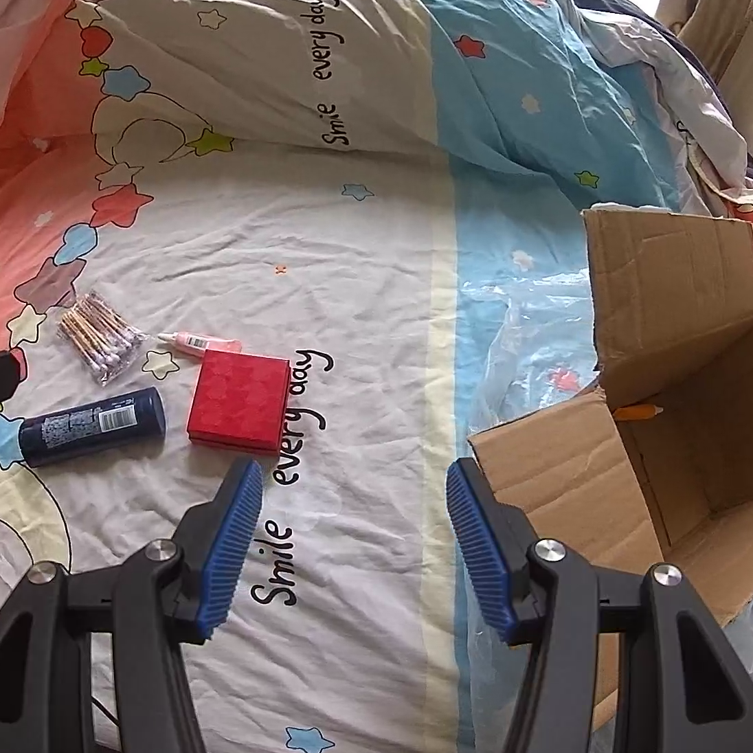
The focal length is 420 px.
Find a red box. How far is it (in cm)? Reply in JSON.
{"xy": [242, 391], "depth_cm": 30.4}
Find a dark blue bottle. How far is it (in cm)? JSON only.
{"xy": [131, 417], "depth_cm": 29.0}
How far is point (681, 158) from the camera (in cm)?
40.3
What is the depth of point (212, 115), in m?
0.44
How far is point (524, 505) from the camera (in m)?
0.15
